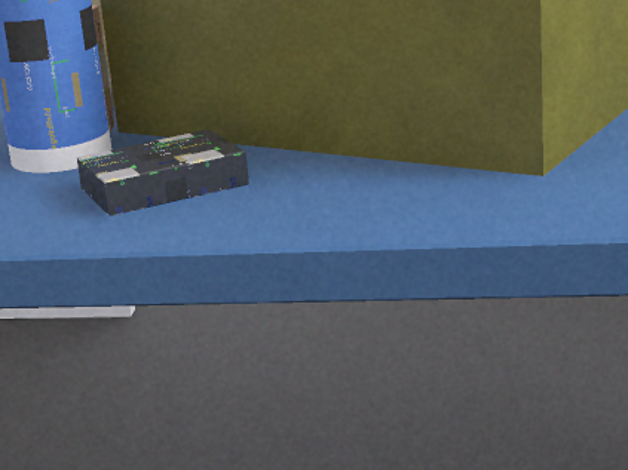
**Let me know the depth of the box at (162, 171). [cm]**
I'd say 69.1 cm.

**Please verify whether the lens is less than 100 cm from the bottle at (40, 22).**
yes

**I wonder if the spot at pixel (462, 254) is further away from the camera than the spot at pixel (380, 101).**
no

**Along the viewing direction, how far away is the spot at pixel (511, 71) in cm?**
Its depth is about 67.9 cm.

**Is the spot at pixel (273, 113) nearer the camera than the spot at pixel (42, 408), or is it the reverse?**
Pretty sure it's the spot at pixel (273, 113).

